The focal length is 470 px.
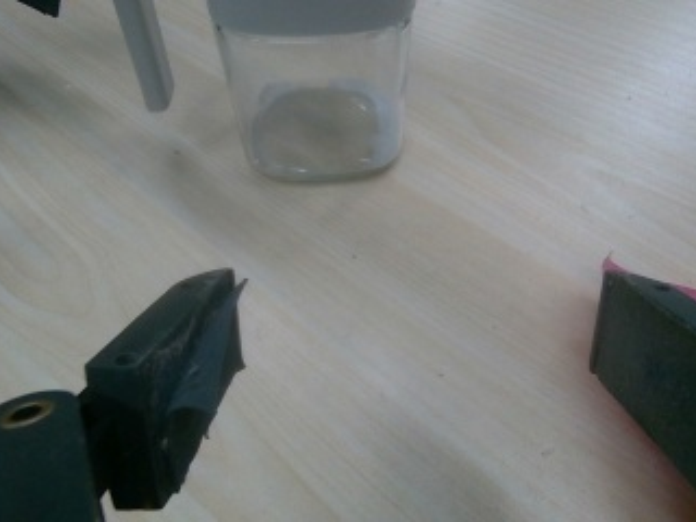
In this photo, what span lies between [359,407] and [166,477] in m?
0.091

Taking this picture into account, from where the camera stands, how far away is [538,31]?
11.64 inches

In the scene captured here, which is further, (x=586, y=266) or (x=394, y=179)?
(x=394, y=179)

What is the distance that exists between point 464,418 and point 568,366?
4.2 cm

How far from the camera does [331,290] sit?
0.181 meters

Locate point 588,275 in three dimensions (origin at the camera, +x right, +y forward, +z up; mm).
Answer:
(95, 181, -6)

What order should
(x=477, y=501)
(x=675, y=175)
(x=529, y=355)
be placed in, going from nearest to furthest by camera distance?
(x=477, y=501) → (x=529, y=355) → (x=675, y=175)

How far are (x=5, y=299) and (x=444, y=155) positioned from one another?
0.629 ft

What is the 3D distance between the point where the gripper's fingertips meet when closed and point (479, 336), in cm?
6.7

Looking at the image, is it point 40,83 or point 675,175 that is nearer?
point 675,175

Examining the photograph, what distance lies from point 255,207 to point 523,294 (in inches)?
4.61

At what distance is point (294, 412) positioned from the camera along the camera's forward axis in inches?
6.04

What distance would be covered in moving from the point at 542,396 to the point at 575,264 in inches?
2.36

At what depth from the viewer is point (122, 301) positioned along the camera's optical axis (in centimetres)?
18.1

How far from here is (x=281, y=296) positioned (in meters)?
0.180

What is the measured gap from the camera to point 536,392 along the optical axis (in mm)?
153

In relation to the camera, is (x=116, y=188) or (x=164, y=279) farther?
(x=116, y=188)

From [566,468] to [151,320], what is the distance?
0.417 feet

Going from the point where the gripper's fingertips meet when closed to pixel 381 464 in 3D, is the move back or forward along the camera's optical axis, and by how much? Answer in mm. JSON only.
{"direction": "forward", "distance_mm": 30}

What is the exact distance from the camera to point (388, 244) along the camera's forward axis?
0.193 m

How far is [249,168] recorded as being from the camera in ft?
0.735

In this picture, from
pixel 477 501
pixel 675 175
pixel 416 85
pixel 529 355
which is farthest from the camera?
pixel 416 85

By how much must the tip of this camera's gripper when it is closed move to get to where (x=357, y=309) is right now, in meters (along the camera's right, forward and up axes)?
(-0.011, 0.064, -0.012)

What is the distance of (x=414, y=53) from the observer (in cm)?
28.2

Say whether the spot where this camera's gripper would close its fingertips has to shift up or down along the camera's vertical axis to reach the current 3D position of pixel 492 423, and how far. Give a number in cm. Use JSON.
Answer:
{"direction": "down", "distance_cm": 4.5}

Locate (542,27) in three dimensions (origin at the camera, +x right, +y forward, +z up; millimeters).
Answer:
(127, 300, 152)

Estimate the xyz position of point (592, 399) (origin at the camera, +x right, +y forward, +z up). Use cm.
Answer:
(8.1, 15.1, -4.5)
